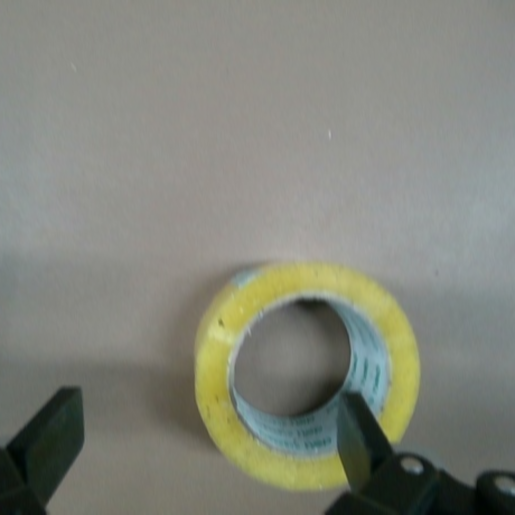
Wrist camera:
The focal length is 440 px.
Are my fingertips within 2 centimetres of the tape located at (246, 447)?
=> nope
